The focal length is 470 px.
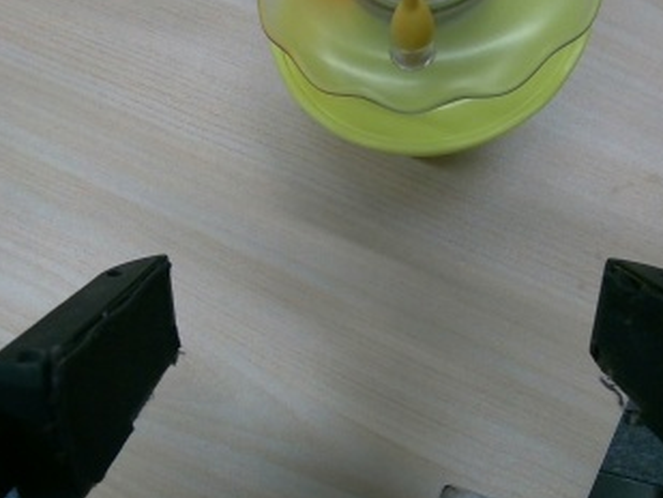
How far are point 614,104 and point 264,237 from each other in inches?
5.24

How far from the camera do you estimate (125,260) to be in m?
0.174

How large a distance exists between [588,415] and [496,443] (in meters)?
0.033

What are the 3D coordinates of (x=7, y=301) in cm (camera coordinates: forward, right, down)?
(17.7, -12.2, 2.0)

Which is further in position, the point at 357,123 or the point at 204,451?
the point at 204,451

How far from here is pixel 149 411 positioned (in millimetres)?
171

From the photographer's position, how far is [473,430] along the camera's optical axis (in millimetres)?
163

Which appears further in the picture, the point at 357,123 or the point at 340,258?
the point at 340,258

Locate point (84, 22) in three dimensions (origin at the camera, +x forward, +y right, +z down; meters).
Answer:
(0.177, -0.094, -0.086)

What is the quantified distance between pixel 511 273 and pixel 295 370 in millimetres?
84

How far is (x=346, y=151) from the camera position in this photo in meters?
0.168

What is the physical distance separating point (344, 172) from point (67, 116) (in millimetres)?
107

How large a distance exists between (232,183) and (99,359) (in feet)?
0.365

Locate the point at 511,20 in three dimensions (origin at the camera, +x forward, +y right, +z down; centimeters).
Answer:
(11.2, 4.4, -5.6)

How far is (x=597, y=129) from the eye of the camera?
0.530ft

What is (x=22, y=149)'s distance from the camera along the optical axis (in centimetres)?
17.8

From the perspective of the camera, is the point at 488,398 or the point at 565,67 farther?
the point at 488,398

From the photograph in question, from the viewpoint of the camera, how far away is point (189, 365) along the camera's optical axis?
171 millimetres

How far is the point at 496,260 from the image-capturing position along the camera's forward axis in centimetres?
16.3

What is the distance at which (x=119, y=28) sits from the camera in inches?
6.94

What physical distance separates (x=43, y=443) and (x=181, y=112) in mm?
137
